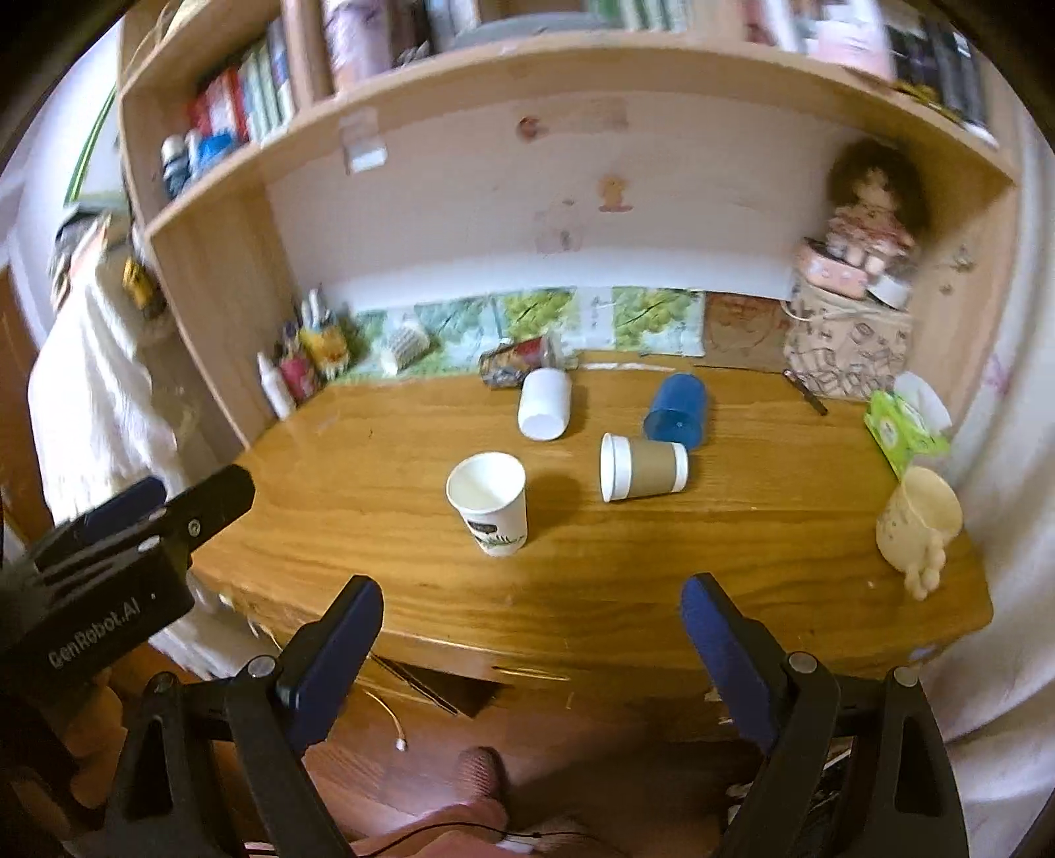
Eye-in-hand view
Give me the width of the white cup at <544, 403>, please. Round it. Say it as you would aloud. six centimetres
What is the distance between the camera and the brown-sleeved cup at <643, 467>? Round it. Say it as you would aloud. forty centimetres
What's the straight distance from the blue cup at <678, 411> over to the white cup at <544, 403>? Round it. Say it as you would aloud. sixteen centimetres
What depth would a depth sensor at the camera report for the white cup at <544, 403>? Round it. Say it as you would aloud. fifty centimetres
